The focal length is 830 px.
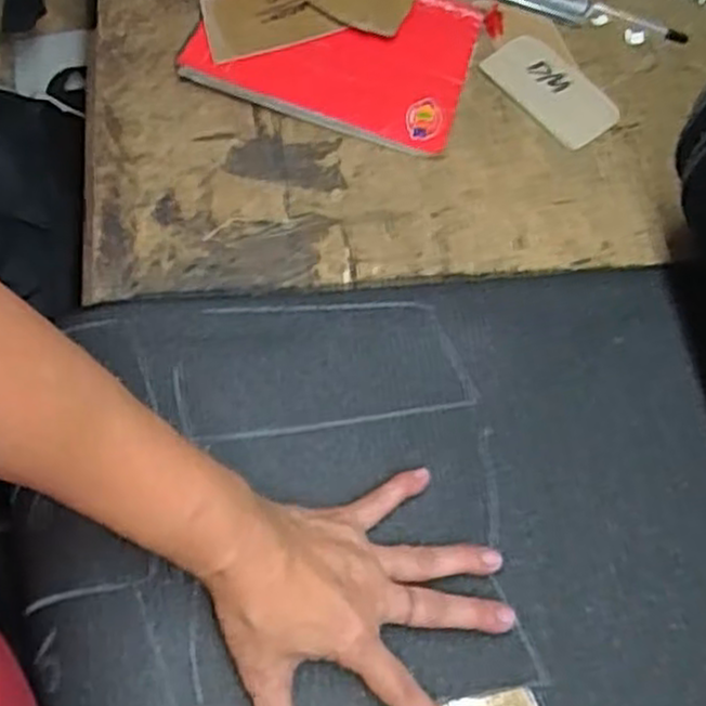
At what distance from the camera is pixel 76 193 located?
28.88 inches

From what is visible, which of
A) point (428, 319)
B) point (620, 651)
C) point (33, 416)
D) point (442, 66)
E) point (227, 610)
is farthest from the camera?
point (442, 66)

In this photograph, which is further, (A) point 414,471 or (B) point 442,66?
(B) point 442,66

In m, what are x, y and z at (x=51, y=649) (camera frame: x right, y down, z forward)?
(-0.156, 0.150, 0.452)

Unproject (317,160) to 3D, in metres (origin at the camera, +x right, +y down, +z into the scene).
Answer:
(-0.025, -0.135, 0.571)

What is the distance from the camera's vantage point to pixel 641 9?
2.126ft

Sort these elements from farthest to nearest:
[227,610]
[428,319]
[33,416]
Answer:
[428,319]
[227,610]
[33,416]

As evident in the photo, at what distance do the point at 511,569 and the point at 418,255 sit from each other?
0.196 m

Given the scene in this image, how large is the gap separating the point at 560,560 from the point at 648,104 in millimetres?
338

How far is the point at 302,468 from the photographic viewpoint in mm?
483

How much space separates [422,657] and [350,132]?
33.1cm

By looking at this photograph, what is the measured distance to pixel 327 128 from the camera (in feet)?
1.883

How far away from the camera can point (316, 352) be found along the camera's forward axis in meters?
0.509

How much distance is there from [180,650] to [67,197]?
44.5cm

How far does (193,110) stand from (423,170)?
0.564 ft

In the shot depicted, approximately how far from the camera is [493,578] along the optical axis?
0.471 metres

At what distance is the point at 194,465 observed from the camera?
0.392 metres

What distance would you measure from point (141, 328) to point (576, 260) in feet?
0.932

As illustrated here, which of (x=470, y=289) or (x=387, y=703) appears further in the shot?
(x=470, y=289)

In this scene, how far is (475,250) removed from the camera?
21.57 inches

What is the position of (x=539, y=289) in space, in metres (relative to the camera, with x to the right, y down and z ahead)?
(0.119, -0.042, 0.540)

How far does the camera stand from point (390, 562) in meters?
0.453

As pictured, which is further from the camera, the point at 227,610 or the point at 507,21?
the point at 507,21
